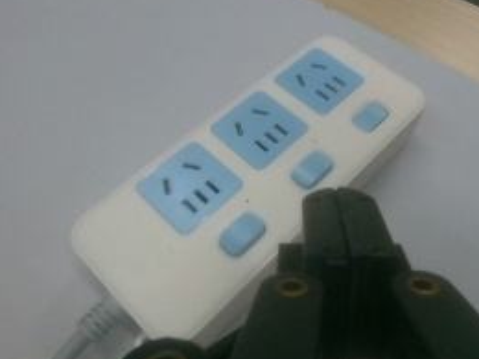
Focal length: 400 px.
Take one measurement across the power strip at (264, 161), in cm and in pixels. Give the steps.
Real span ≈ 16.5 cm
Edges: (121, 305), (369, 57)
Apparent span = √((369 − 121)² + (305 − 57)²) = 351 px
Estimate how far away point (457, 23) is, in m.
0.307
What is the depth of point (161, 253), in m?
0.158
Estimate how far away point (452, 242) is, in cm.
19.7
